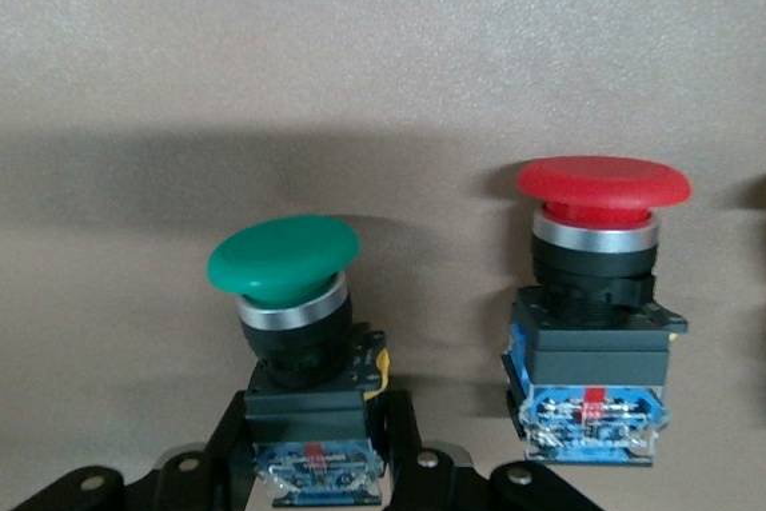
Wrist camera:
When passing the green button at [282, 262] over to the red-capped button at [590, 191], does the object travel leftward in the photo? Answer: no
Suppose a straight sweep across the picture passes the green button at [282, 262] and then the red-capped button at [590, 191]. Does it end on the left or right side? Answer: right
